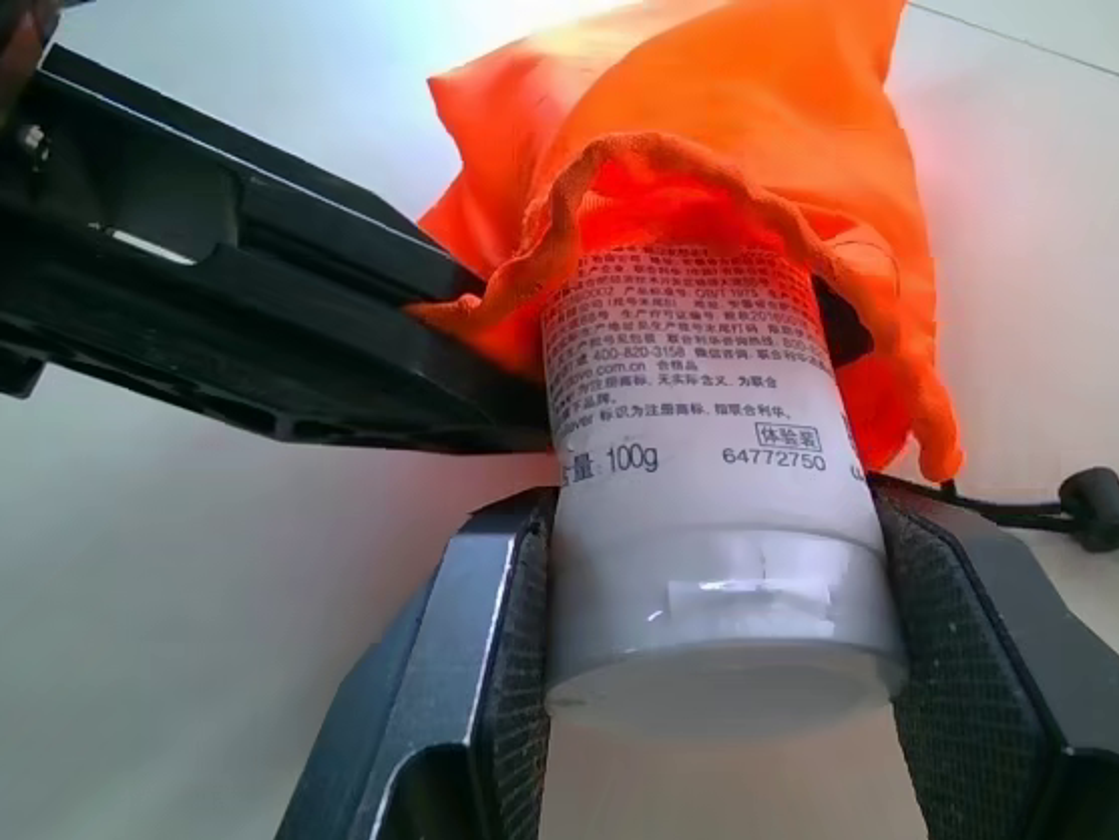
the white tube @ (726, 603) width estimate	3.3 cm.
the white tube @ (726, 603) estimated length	5.7 cm.
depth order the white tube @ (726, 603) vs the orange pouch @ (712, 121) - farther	The orange pouch.
